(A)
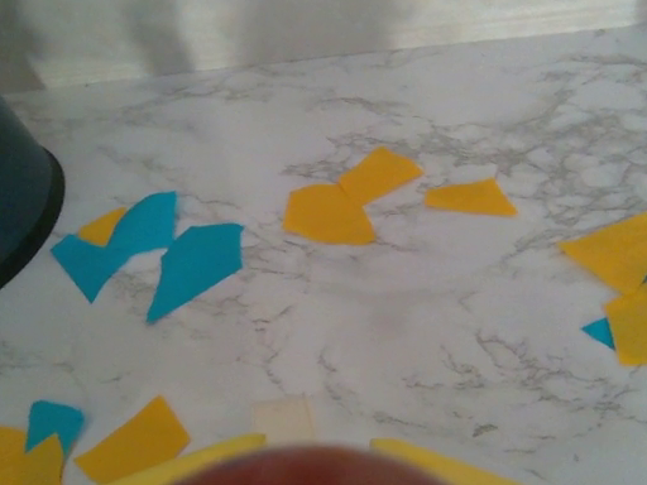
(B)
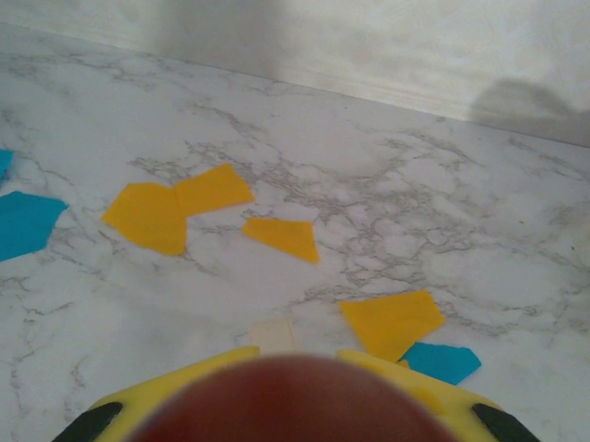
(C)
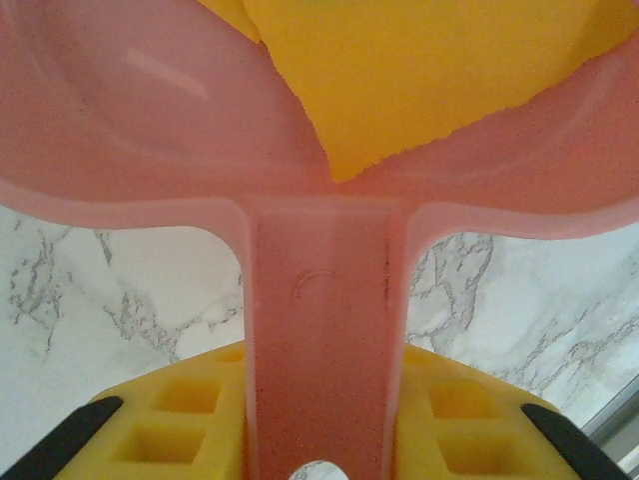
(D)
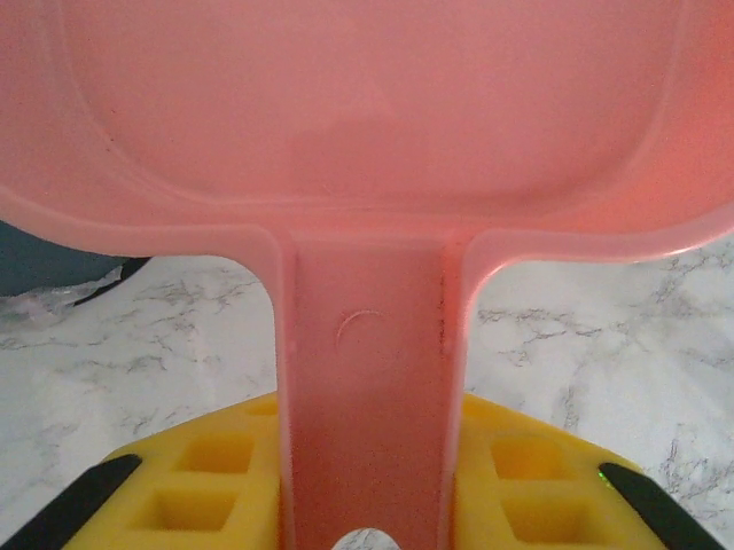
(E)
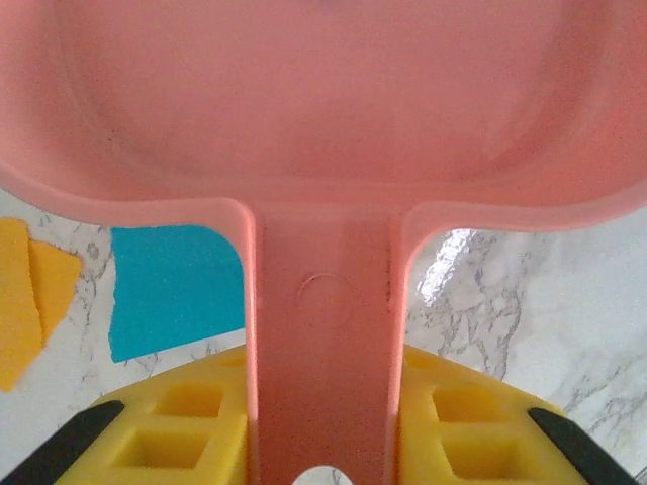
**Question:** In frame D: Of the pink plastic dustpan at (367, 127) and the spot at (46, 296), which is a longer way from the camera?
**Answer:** spot at (46, 296)

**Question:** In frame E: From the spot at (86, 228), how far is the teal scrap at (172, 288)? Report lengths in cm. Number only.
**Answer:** 3.3

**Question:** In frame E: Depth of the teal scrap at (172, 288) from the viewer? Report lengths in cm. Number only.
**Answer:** 13.2

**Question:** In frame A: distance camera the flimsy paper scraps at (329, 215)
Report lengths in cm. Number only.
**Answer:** 39.7

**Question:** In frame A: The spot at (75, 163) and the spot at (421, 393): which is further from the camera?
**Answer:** spot at (75, 163)

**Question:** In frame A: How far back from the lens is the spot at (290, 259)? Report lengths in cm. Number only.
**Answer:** 37.4

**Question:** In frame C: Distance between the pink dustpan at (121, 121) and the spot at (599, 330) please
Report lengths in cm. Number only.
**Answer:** 16.7

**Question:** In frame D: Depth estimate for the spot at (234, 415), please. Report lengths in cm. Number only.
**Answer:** 7.5

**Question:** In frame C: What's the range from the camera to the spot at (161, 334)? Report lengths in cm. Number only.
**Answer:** 12.2

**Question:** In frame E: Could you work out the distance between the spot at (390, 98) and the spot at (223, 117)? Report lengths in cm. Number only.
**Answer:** 4.7

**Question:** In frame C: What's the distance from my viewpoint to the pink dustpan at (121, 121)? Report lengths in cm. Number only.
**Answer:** 8.5

